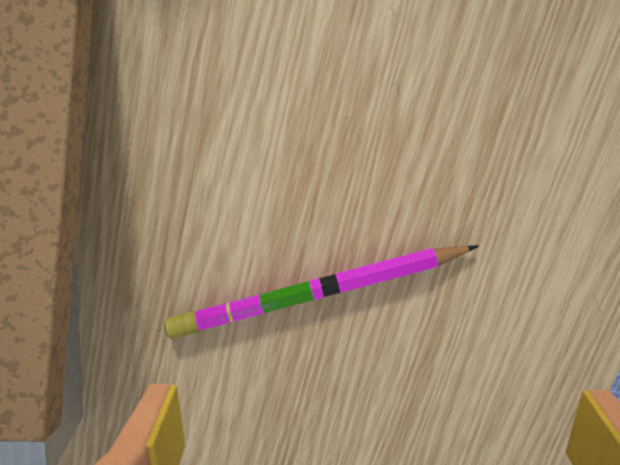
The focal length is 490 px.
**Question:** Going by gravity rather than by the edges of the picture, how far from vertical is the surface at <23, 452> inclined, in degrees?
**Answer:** 90°

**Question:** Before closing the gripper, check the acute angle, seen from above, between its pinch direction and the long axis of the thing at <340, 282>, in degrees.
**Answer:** 14°

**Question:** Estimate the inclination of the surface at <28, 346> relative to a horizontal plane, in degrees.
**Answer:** 18°

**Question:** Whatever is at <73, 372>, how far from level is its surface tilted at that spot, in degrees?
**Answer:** 90°

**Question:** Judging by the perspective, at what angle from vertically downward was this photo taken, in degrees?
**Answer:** 18°

